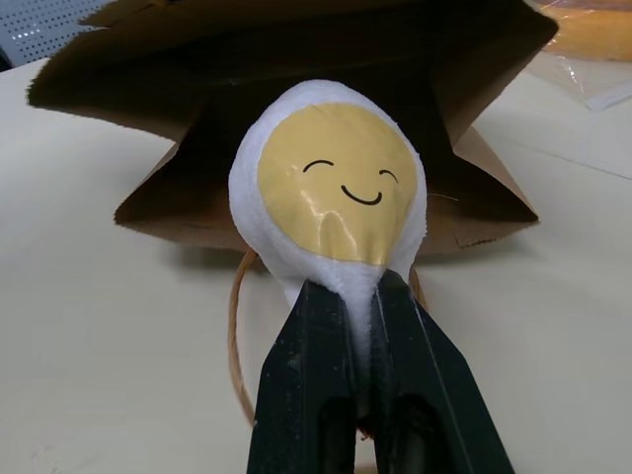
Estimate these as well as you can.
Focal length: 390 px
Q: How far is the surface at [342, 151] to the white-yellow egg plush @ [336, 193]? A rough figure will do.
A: Around 12mm.
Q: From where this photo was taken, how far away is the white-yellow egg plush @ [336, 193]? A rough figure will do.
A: Depth: 86mm.
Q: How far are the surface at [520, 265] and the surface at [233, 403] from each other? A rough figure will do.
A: ~138mm
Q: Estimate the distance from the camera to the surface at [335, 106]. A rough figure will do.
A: 100mm from the camera.
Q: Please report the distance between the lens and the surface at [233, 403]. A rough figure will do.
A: 148mm from the camera.
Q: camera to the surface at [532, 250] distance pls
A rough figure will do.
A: Estimated at 181mm.
